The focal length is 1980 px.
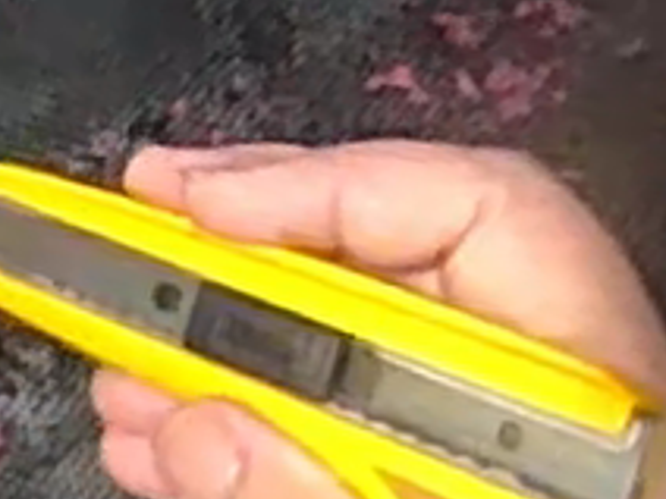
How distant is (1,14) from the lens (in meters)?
0.39

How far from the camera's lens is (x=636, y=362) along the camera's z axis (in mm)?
289

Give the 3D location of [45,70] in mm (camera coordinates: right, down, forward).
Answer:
(-55, -34, 377)

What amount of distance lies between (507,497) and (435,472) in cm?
1.2

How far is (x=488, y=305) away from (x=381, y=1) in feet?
0.35

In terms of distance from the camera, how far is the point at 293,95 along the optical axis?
374 millimetres

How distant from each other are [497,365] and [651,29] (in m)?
0.12

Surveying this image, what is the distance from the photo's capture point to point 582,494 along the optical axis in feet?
0.93

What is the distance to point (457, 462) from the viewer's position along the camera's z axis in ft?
0.95

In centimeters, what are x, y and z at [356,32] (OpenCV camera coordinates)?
(0.4, -4.2, 38.3)

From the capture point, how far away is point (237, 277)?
0.31 m

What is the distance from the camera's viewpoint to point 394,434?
29.4 centimetres

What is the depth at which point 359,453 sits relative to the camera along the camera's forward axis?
0.964 ft

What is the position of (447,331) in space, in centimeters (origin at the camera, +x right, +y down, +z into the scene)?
(1.7, 1.2, 29.4)

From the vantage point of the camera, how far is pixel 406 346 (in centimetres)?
29.4
